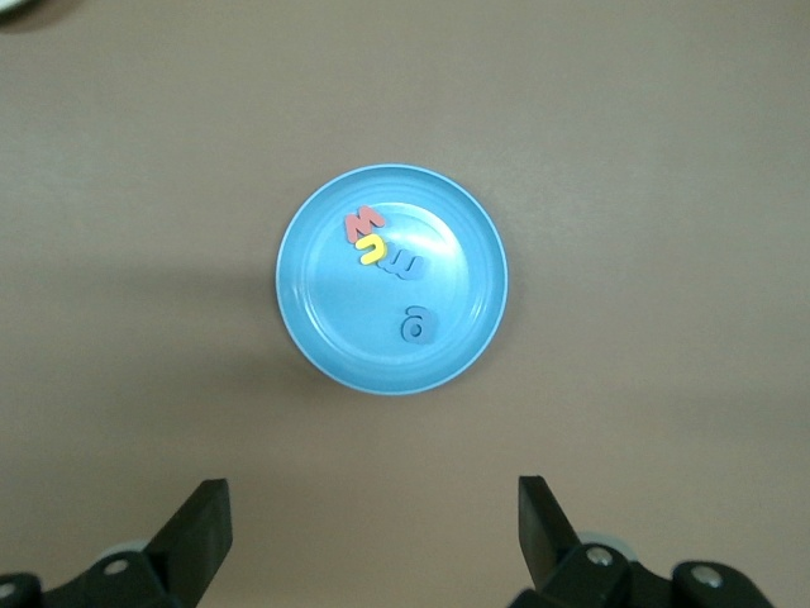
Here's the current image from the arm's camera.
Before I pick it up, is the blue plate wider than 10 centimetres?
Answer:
yep
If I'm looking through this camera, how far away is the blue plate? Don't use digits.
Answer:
forty-four centimetres
